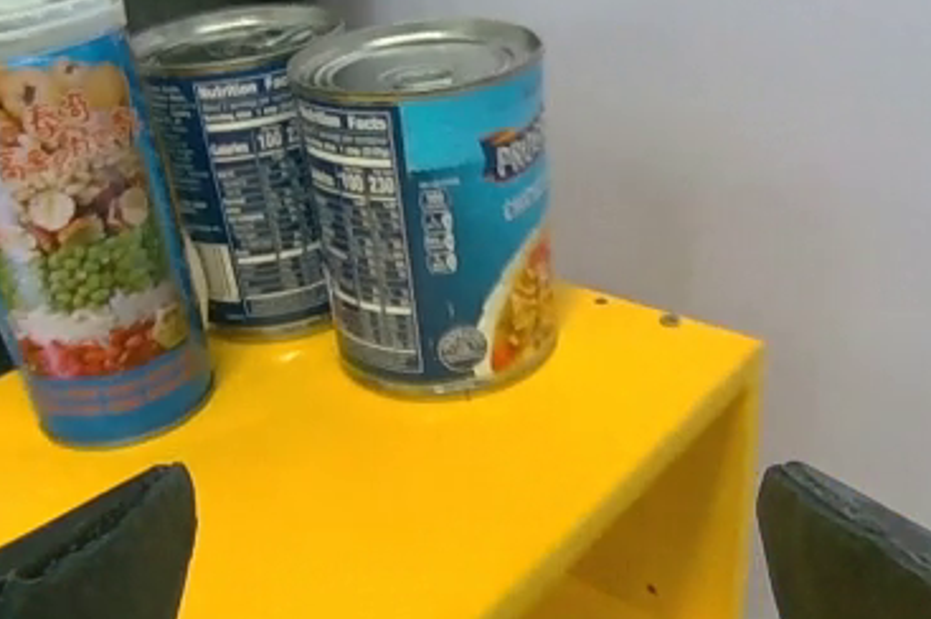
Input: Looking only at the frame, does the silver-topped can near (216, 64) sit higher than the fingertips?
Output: yes
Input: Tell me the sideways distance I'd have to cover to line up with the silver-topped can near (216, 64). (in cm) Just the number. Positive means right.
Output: -9
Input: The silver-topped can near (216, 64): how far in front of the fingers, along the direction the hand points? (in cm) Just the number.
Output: 21
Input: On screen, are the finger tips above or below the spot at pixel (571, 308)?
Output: below
